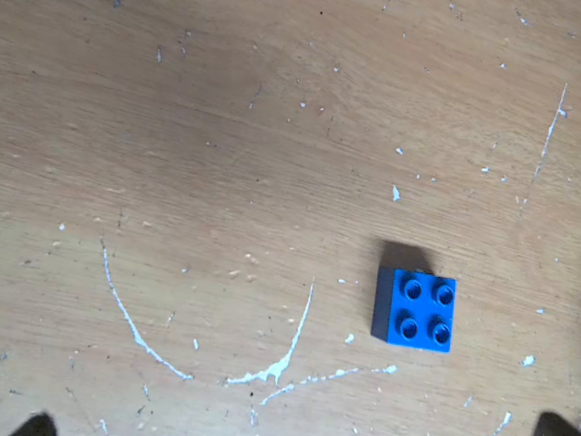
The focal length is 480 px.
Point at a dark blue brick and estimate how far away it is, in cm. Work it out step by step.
Location: (417, 297)
Edges: (375, 305), (453, 315)
Size in the image = √((453 - 375)² + (315 - 305)²) = 79 px
Real size ≈ 3.7 cm
Depth = focal length × real size / size in the image = 480 × 3.7 / 79 = 22.5 cm
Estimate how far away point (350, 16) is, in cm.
25.9
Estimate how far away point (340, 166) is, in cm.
24.6
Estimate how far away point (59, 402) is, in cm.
20.5
